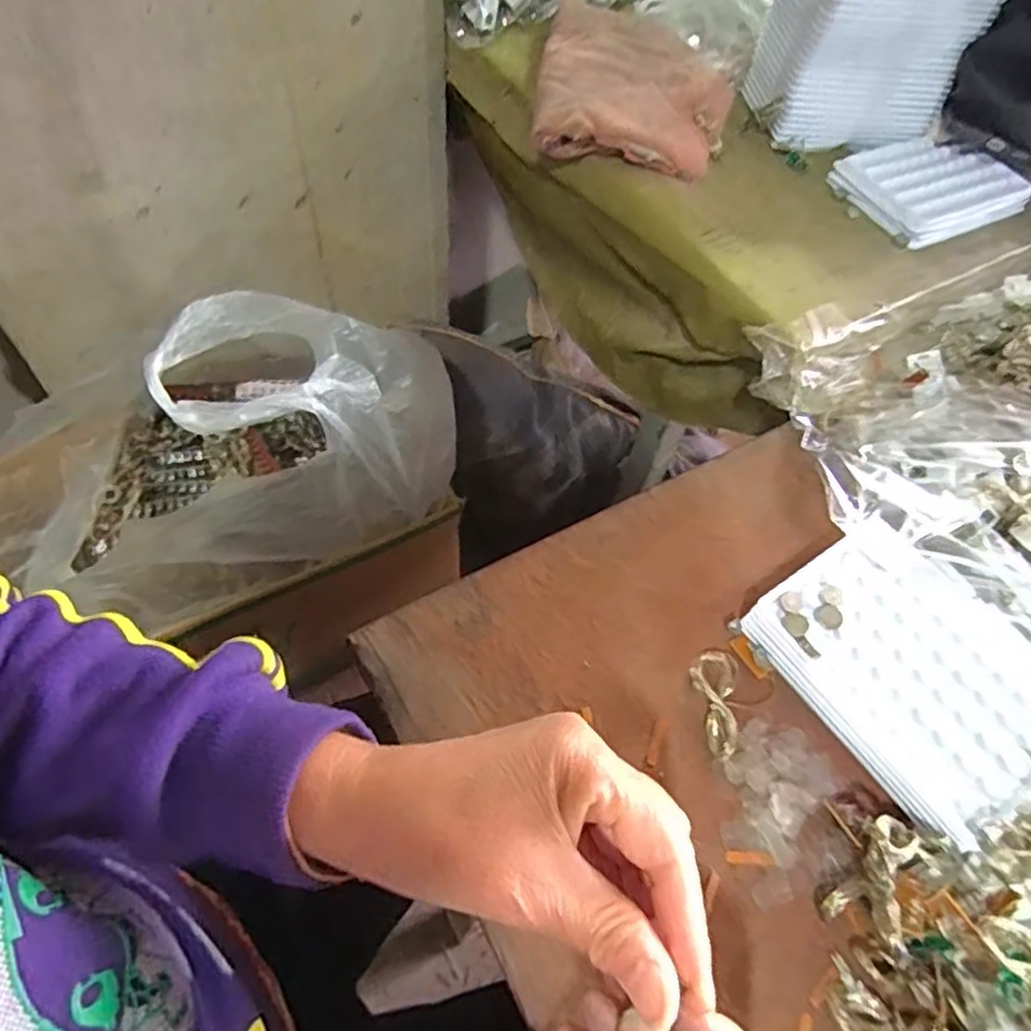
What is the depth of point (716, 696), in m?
0.332
